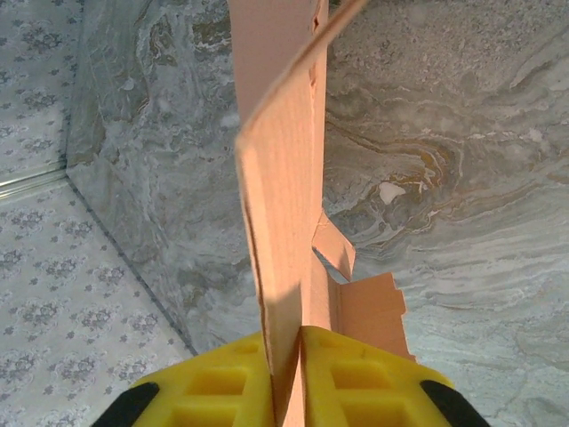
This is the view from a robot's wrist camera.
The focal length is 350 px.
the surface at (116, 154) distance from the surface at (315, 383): 55.5 cm
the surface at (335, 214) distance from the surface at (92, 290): 54.6 cm
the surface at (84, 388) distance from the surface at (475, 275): 62.2 cm
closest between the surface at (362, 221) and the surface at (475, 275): The surface at (475, 275)
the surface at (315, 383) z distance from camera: 6.5 cm
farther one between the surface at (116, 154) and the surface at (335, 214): The surface at (116, 154)
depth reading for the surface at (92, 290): 65.4 cm
